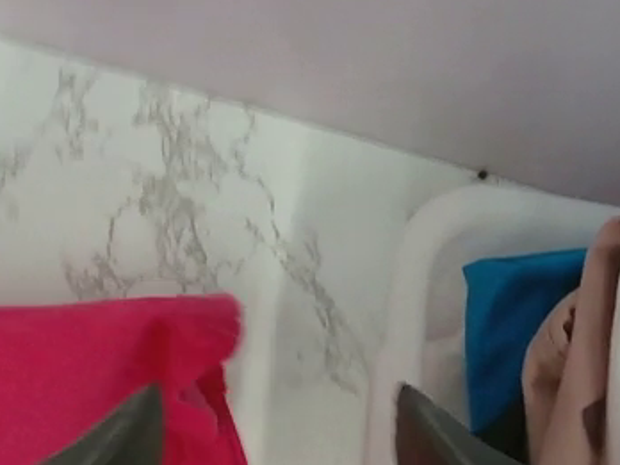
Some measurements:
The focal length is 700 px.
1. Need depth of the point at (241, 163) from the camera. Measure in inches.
I'd say 13.0 inches.
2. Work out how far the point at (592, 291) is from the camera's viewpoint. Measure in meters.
It's 0.204 meters away.
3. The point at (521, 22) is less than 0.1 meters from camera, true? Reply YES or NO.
NO.
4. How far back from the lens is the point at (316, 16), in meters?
0.275 meters from the camera.
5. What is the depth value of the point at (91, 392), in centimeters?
Somewhere near 25.4 centimeters.
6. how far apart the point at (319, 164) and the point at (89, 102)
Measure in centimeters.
It's about 11.0 centimeters.
